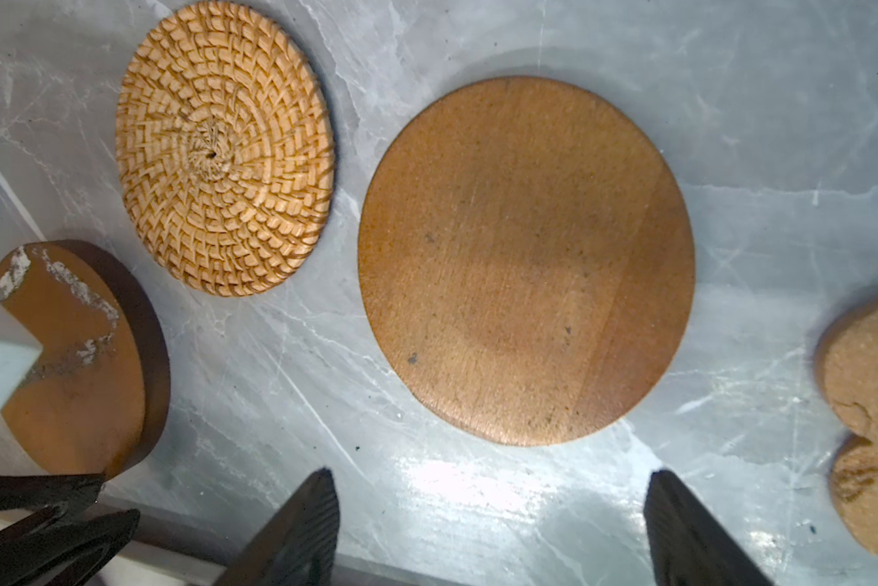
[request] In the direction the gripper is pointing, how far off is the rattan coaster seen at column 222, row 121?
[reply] The rattan coaster seen at column 222, row 121 is 4.3 in ahead.
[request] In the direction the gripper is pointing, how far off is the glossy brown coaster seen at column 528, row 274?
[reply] The glossy brown coaster seen at column 528, row 274 is 2.3 in ahead.
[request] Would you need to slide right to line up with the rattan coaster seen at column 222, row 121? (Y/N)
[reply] N
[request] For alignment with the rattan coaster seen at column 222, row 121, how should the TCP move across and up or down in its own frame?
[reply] The alignment correction needed for the rattan coaster seen at column 222, row 121 in gripper coordinates is 4.3 in to the left and 2.0 in up.
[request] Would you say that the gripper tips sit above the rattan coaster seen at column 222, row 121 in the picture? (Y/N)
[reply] N.
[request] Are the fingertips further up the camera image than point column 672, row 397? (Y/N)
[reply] N.
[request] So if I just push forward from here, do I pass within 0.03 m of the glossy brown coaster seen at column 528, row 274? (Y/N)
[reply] Y
